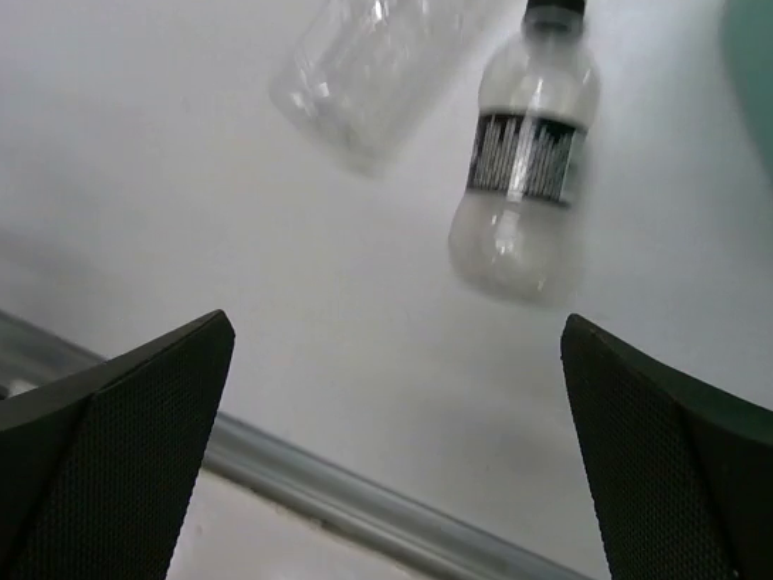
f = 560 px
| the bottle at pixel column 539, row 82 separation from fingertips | 0.164 metres. |
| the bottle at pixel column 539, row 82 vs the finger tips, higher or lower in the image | Higher. |
